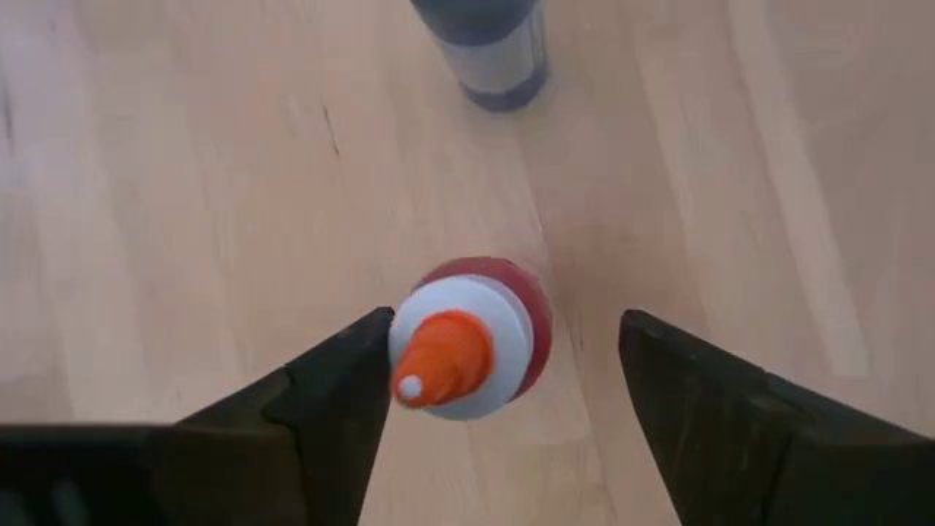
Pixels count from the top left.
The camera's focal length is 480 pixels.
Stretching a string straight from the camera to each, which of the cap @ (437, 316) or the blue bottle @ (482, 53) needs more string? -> The blue bottle
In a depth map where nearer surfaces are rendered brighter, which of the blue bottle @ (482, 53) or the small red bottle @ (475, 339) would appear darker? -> The blue bottle
